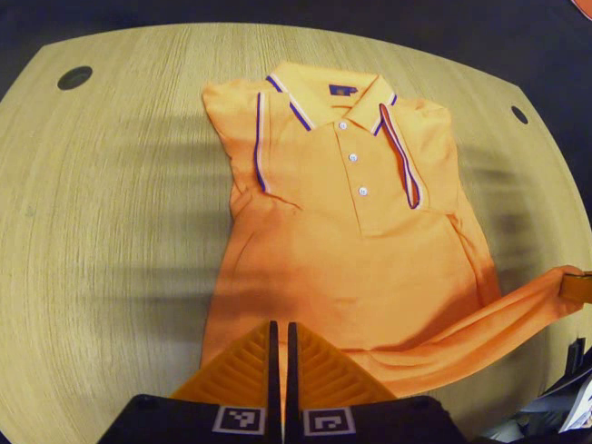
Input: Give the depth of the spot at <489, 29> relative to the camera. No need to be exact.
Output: The spot at <489, 29> sits about 33 cm away.
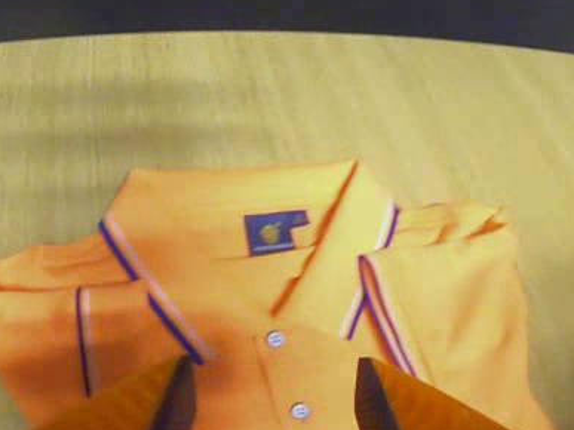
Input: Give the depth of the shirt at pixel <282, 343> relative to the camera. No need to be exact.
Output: The shirt at pixel <282, 343> sits about 25 cm away.
